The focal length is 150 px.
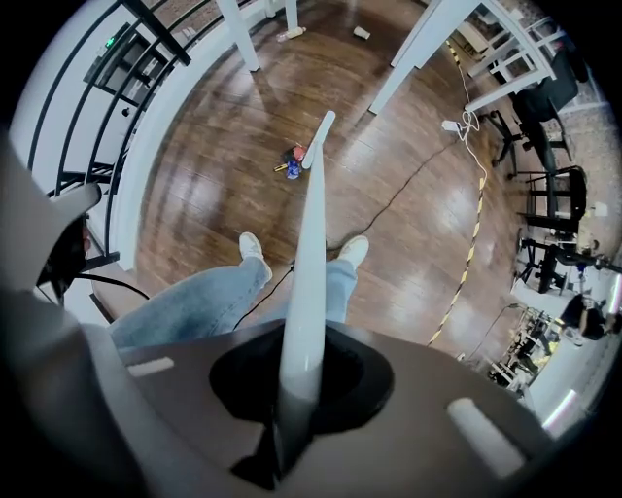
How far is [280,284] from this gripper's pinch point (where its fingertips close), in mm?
673

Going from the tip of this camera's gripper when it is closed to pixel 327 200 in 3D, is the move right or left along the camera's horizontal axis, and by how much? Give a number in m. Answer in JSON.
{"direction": "right", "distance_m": 0.096}

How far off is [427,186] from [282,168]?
30.84 inches

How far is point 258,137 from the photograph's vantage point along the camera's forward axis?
1.977ft

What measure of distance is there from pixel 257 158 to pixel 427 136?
0.961 meters

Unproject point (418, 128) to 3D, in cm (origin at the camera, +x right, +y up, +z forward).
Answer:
(63.0, 66.7, 58.1)

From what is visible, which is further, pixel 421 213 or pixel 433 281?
pixel 433 281

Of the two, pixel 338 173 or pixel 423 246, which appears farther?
pixel 423 246

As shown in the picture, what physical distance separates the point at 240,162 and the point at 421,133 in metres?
1.007

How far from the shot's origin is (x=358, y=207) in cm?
67.5

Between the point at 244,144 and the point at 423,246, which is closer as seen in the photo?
the point at 244,144

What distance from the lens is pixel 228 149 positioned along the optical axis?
61.0cm

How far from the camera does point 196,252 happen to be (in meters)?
0.711

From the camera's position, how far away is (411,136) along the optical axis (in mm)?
594

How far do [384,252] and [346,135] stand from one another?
622 mm

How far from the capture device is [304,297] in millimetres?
94

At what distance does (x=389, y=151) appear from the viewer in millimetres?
617

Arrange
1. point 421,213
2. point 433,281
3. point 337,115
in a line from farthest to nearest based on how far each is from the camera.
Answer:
point 433,281 → point 421,213 → point 337,115

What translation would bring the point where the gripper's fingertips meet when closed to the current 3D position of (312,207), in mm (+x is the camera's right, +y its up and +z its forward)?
(11, 89, 28)

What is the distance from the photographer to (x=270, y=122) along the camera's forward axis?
0.587 metres

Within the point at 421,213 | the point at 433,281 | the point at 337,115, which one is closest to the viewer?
the point at 337,115

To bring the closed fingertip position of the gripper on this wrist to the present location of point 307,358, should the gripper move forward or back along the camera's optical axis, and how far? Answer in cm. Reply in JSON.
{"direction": "back", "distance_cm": 3.6}

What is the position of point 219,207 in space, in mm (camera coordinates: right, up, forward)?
(-453, 193, 667)

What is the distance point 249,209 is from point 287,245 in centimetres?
25.6

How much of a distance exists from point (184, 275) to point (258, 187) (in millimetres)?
710

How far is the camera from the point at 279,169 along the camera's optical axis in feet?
2.082

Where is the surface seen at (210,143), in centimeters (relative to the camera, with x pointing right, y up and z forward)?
(-51.9, 54.3, 59.8)
